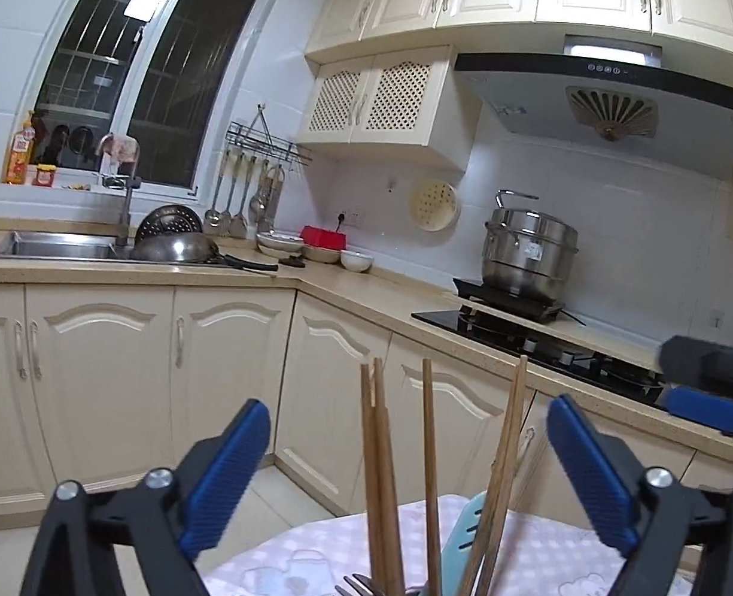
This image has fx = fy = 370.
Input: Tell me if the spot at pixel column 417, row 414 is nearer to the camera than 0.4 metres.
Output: No.
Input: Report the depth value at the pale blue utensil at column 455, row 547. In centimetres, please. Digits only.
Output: 17.0
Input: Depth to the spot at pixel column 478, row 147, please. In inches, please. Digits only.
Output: 55.1
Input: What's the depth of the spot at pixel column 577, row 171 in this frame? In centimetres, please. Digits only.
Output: 114.9
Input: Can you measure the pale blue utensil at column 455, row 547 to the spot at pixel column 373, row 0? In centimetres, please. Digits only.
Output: 179.2
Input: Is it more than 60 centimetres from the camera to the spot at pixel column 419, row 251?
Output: Yes.
